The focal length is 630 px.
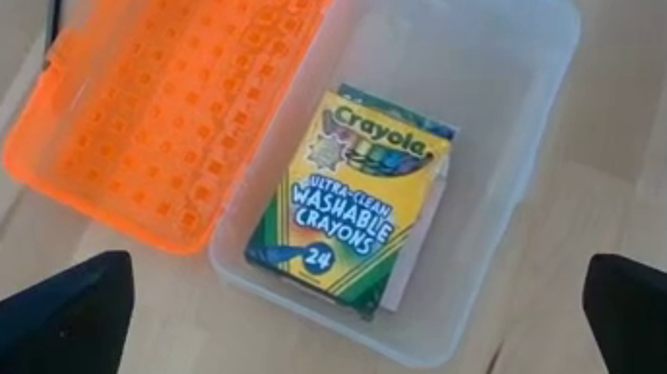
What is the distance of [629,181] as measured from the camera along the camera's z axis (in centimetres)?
35.6

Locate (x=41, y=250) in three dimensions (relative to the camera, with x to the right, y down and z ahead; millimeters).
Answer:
(-172, 38, 360)

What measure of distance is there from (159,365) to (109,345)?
25.5cm

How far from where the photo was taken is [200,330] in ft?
1.125

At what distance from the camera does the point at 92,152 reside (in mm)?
373

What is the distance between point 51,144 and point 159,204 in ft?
0.259

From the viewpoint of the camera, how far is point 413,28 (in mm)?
387

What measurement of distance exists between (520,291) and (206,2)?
25.8 cm

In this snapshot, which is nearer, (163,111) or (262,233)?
(262,233)

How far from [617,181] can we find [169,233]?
0.829ft

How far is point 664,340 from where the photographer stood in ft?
0.292

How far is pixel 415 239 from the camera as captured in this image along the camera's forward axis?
346 mm

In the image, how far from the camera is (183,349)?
34.0 centimetres

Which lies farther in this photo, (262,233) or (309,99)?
(309,99)

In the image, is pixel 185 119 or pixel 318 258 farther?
pixel 185 119

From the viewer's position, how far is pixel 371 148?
0.326 m

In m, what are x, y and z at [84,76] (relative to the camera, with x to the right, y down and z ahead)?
(-0.154, -0.068, 0.379)

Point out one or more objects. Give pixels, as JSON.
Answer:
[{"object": "clear box", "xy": [507, 41]}]
